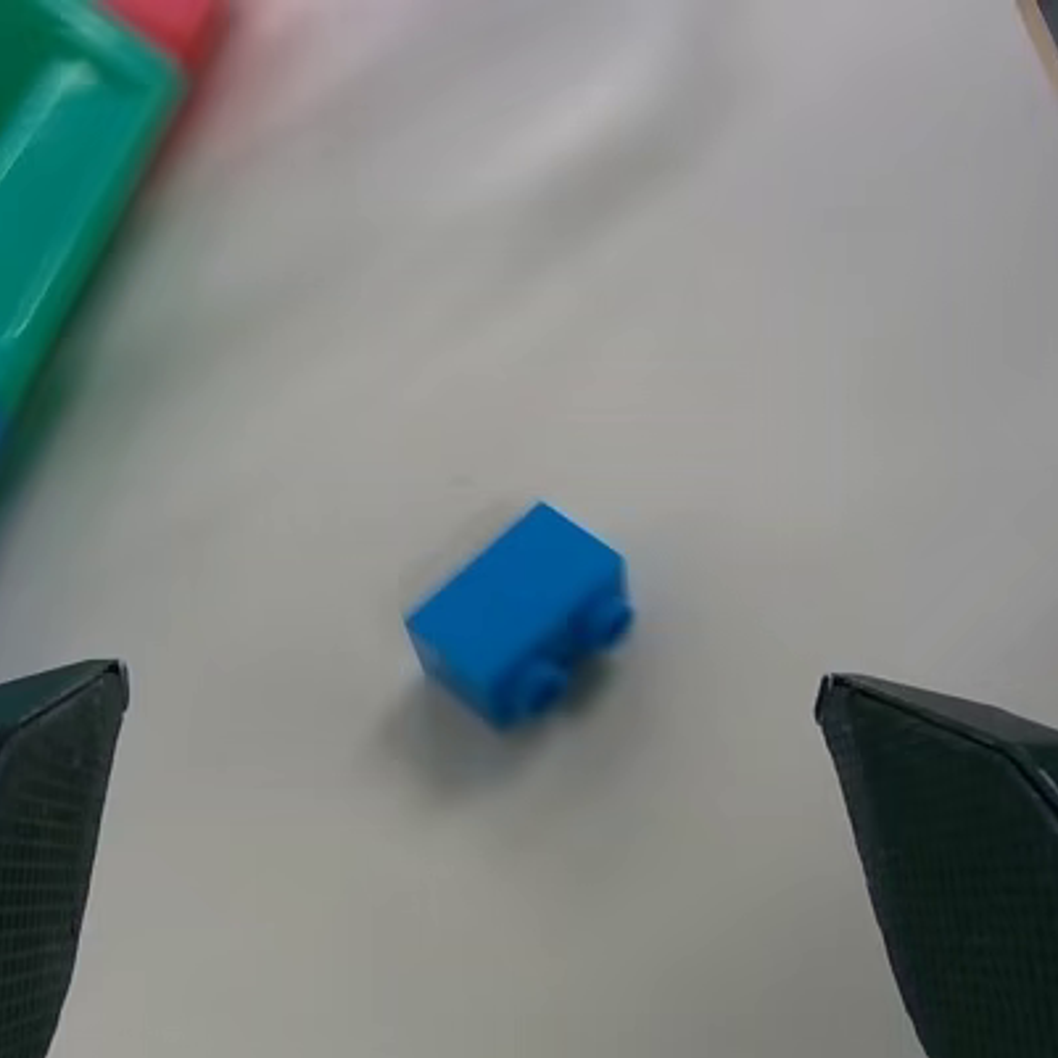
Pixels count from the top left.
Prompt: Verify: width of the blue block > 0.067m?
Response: no

